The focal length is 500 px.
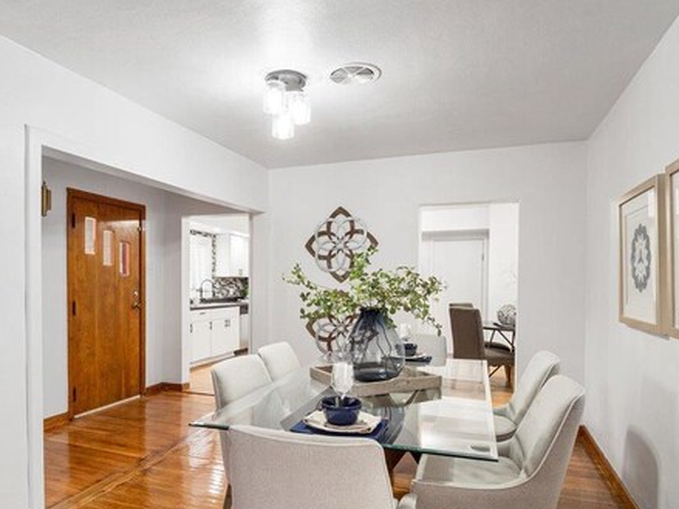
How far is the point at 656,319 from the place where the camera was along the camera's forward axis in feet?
7.72

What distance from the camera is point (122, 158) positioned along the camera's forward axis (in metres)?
2.89

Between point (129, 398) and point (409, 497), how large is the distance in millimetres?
4011

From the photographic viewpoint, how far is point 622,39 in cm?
247

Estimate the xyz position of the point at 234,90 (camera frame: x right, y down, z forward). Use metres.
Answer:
(-0.62, -0.94, 2.89)

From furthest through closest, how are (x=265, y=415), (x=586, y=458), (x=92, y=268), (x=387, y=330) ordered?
1. (x=92, y=268)
2. (x=586, y=458)
3. (x=387, y=330)
4. (x=265, y=415)

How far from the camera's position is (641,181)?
9.02 ft

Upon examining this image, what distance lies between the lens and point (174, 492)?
2.74m

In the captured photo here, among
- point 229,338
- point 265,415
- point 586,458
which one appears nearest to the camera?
point 265,415

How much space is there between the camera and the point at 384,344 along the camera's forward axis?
2.52m

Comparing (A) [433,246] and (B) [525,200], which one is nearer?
(B) [525,200]

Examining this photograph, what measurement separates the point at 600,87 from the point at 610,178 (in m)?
0.65

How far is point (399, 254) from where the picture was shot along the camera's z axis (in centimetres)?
464

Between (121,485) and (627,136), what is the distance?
3.55m

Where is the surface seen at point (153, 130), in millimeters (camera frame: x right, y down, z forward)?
(-1220, -806, 3206)

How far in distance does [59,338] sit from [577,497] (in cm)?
386

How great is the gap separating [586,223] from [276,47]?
295cm

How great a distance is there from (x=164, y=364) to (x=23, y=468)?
3.13 meters

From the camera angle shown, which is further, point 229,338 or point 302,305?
point 229,338

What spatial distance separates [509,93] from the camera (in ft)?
10.3

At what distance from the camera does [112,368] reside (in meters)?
4.52

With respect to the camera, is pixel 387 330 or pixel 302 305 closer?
pixel 387 330

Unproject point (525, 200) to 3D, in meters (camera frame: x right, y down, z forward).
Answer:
(1.50, -0.43, 4.35)
